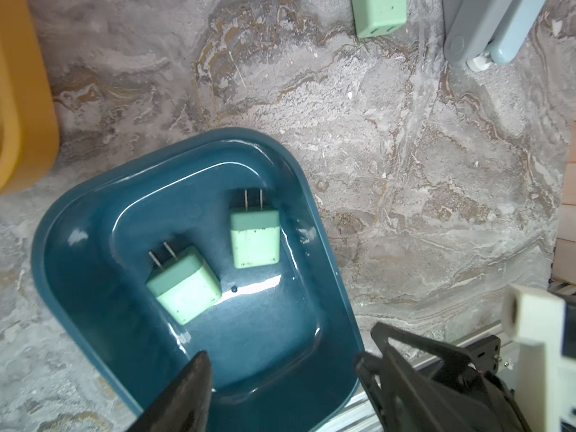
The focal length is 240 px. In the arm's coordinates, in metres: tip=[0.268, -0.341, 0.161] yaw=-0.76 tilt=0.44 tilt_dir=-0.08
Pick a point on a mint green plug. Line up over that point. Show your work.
Mint green plug: pixel (379, 15)
Where the gripper would land: (248, 256)
Gap right in the image ≈ 0.114 m
Gap up in the image ≈ 0.182 m
Image right, in the arm's axes = (cos(yaw), sin(yaw)) = (cos(-0.76), sin(-0.76)) = (0.725, -0.689)
Image up, in the arm's axes = (-sin(yaw), cos(yaw)) = (0.689, 0.725)
Move = gap right × image right + gap up × image up = 0.114 × (0.725, -0.689) + 0.182 × (0.689, 0.725) = (0.208, 0.053) m
Target = tip + move = (0.268, -0.341) + (0.208, 0.053) = (0.476, -0.288) m
Distance to move = √(0.208² + 0.053²) = 0.215 m
Already lined up (within 0.02 m)? 0.215 ≥ 0.02, so no
